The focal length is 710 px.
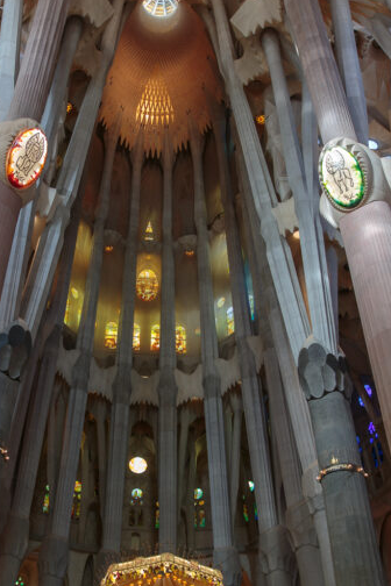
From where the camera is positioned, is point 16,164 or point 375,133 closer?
point 16,164

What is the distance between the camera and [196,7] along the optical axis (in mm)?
25102

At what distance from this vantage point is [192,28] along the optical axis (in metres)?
28.9

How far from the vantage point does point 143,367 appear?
2584 centimetres

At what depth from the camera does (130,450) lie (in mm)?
25700

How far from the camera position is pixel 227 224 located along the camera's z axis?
2611 centimetres

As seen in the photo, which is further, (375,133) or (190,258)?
(190,258)

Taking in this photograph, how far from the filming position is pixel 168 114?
30101mm

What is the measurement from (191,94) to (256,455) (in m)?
15.3

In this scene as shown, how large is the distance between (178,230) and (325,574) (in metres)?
16.0

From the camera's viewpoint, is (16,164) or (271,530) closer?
(16,164)

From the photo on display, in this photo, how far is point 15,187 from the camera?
12251mm

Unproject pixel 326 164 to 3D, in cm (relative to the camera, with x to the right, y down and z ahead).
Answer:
(237, -234, 1358)

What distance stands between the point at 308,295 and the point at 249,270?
8463 mm

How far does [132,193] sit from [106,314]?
197 inches

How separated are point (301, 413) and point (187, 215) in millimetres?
13891

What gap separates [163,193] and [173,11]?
7.17 metres

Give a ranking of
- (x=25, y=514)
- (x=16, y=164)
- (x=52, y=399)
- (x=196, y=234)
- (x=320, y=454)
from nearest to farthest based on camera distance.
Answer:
(x=16, y=164) → (x=320, y=454) → (x=25, y=514) → (x=52, y=399) → (x=196, y=234)

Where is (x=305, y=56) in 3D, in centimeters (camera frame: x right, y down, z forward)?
(228, -497, 1572)

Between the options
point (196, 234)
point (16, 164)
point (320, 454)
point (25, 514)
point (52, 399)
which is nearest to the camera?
point (16, 164)

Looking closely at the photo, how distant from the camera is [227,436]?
947 inches

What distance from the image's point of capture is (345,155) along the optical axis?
43.7ft

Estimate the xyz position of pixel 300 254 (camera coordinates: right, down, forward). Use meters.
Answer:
(2.82, -1.03, 19.81)
